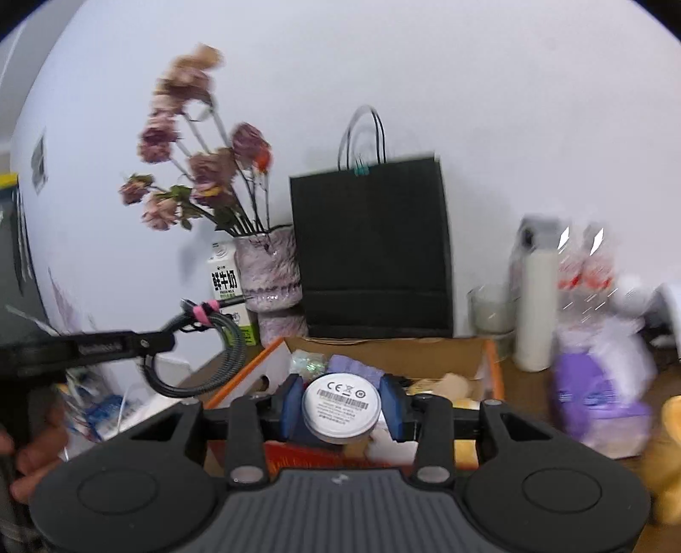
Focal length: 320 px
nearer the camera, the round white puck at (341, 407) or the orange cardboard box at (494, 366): The round white puck
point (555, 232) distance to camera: 34.4 cm
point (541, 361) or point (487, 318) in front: Point (541, 361)
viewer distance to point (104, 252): 96.7 cm
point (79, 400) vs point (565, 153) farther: Point (79, 400)
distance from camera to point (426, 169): 39.5 cm
